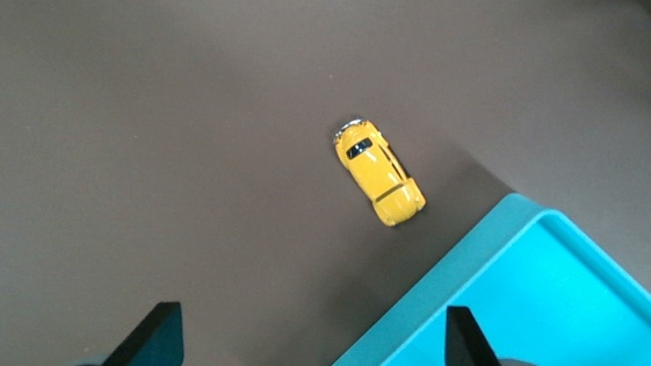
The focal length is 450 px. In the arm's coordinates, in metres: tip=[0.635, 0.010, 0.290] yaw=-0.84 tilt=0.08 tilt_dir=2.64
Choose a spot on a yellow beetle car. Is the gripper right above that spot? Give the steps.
Yellow beetle car: pixel (366, 155)
Spot straight below the gripper: (354, 175)
Offset right in the picture ≈ 0.011 m
Offset up in the picture ≈ 0.020 m
Picture right, in the arm's axes = (cos(yaw), sin(yaw)) = (cos(-0.84), sin(-0.84)) = (0.667, -0.745)
Picture up, in the arm's axes = (-sin(yaw), cos(yaw)) = (0.745, 0.667)
Move = offset right * picture right + offset up * picture up = 0.011 * (0.667, -0.745) + 0.020 * (0.745, 0.667) = (0.022, 0.005) m
Goal = tip + move = (0.635, 0.010) + (0.022, 0.005) = (0.657, 0.015) m
Distance to move = sqrt(0.022^2 + 0.005^2) = 0.023 m
Lined up (within 0.02 m)? 0.023 >= 0.02, so no
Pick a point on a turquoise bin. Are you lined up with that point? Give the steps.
Turquoise bin: pixel (555, 306)
Spot straight below the gripper: (354, 175)
Offset right in the picture ≈ 0.202 m
Offset up in the picture ≈ -0.139 m
Picture right, in the arm's axes = (cos(yaw), sin(yaw)) = (cos(-0.84), sin(-0.84)) = (0.667, -0.745)
Picture up, in the arm's axes = (-sin(yaw), cos(yaw)) = (0.745, 0.667)
Move = offset right * picture right + offset up * picture up = 0.202 * (0.667, -0.745) + (-0.139) * (0.745, 0.667) = (0.031, -0.243) m
Goal = tip + move = (0.635, 0.010) + (0.031, -0.243) = (0.666, -0.233) m
Distance to move = sqrt(0.031^2 + (-0.243)^2) = 0.245 m
Lined up (within 0.02 m)? 0.245 >= 0.02, so no
